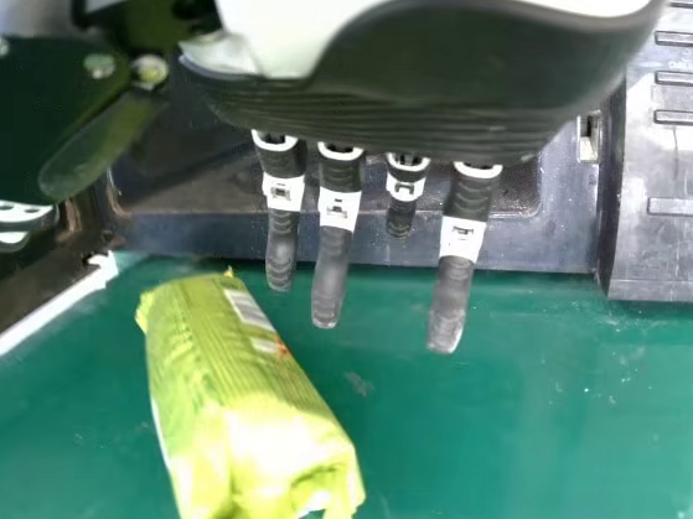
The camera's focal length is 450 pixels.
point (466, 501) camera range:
0.13 metres.
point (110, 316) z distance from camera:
0.27 metres.
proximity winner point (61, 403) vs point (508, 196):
Point (61, 403).
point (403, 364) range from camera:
0.20 metres.
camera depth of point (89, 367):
0.22 metres.
